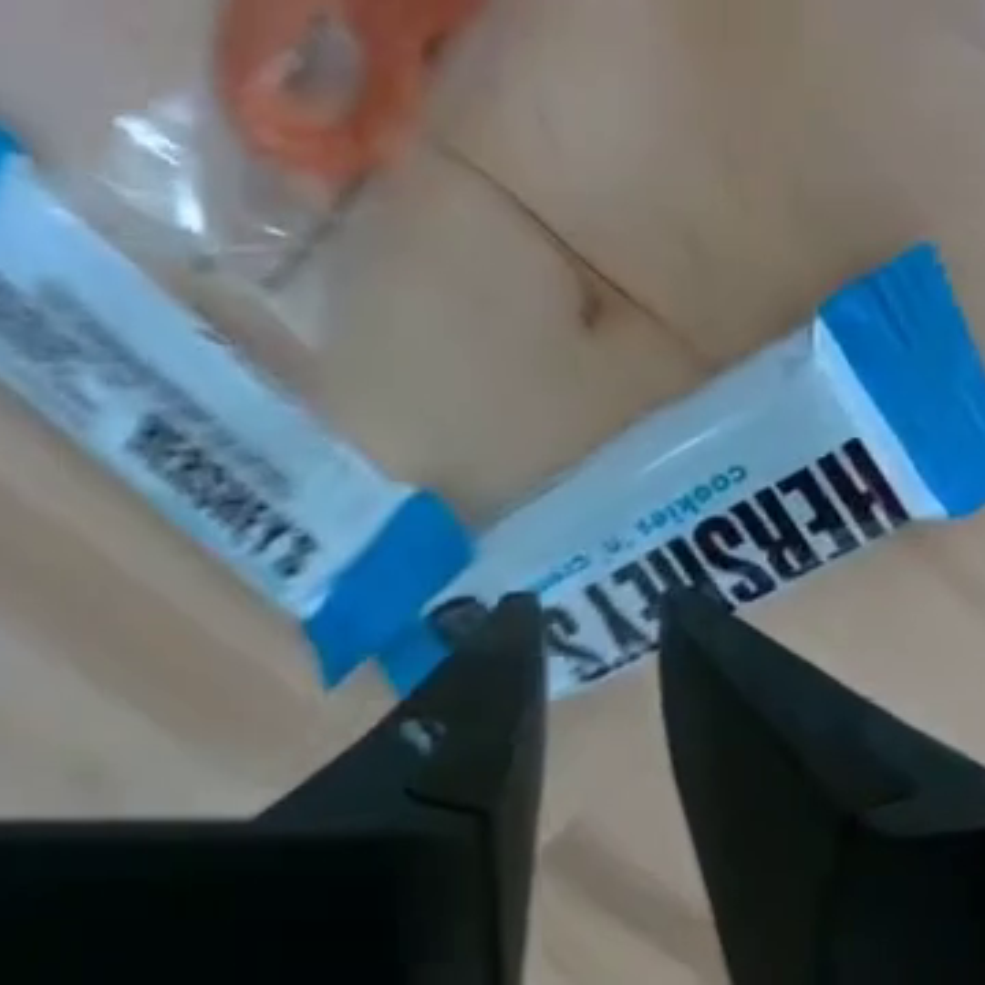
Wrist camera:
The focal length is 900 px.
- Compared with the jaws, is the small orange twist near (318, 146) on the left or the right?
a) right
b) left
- b
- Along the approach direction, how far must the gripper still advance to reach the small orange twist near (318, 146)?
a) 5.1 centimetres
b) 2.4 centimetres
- b
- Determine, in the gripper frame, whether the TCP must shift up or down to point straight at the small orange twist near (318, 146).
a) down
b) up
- b
